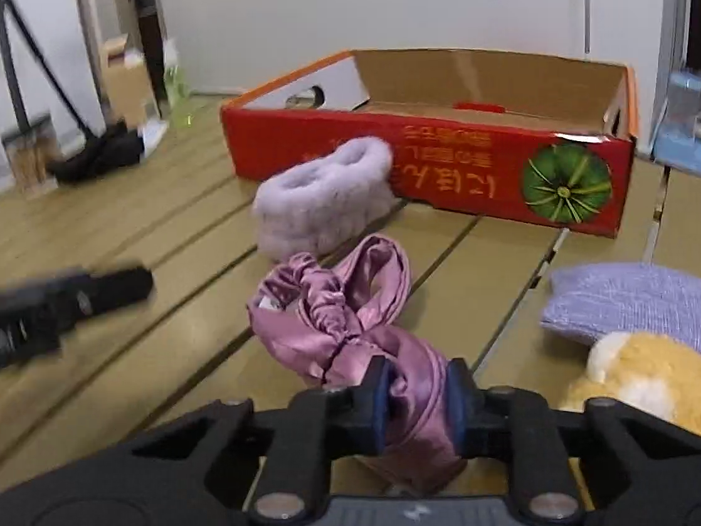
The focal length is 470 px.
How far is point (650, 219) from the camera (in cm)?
30.7
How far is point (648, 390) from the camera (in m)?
0.126
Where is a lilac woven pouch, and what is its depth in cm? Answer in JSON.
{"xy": [681, 321], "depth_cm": 16.8}
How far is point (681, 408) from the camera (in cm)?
12.0
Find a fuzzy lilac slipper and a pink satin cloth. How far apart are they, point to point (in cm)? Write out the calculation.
Fuzzy lilac slipper: at (324, 202), depth ≈ 25.9 cm
Pink satin cloth: at (349, 328), depth ≈ 15.9 cm
Gap across the image ≈ 6.3 cm
Depth gap = 25.9 - 15.9 = 10.0 cm
Straight-line distance = sqrt(gap across the image^2 + depth gap^2) = sqrt(6.3^2 + 10.0^2) = 11.8 cm
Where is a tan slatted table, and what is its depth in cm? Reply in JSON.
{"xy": [136, 246], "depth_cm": 32.2}
